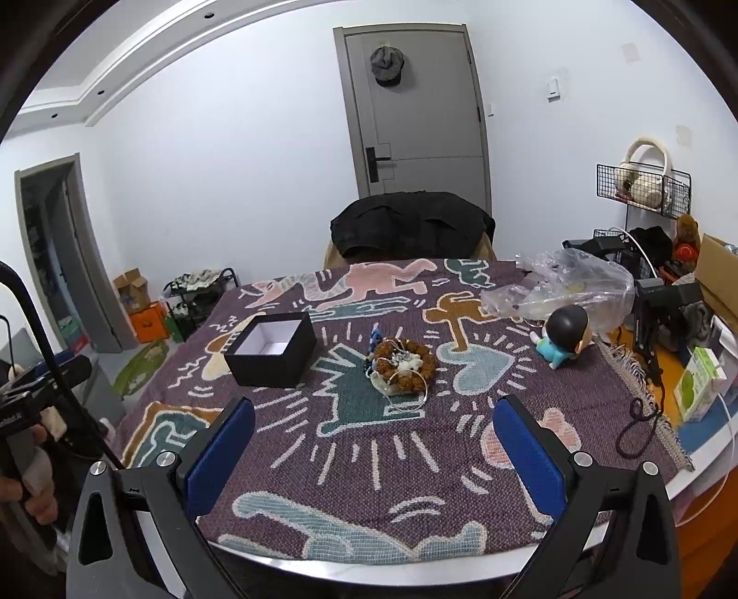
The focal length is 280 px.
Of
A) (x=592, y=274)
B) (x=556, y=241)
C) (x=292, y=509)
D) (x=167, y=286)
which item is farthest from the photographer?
(x=167, y=286)

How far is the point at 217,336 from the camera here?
21.23 inches

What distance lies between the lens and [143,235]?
176.4 cm

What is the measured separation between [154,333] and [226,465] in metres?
2.86

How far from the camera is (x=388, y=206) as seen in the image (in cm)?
83.3

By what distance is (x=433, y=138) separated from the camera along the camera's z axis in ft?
5.00

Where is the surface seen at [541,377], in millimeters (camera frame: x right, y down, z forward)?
(221, 80, 323)

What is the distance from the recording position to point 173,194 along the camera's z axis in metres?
1.63

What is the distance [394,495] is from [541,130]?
1.40m

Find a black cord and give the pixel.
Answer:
(629, 456)

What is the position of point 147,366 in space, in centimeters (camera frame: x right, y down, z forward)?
(-187.3, 40.9, 178.0)

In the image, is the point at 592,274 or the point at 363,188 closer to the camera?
the point at 592,274

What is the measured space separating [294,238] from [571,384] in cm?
187.1

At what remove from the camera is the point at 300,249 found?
1904 millimetres

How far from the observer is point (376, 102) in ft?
4.61

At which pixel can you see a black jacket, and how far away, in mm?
(410, 226), 819 mm

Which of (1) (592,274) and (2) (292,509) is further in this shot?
(1) (592,274)

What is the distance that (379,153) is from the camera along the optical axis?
5.184 feet

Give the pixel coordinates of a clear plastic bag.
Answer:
[560, 286]

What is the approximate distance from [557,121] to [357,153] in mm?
1200
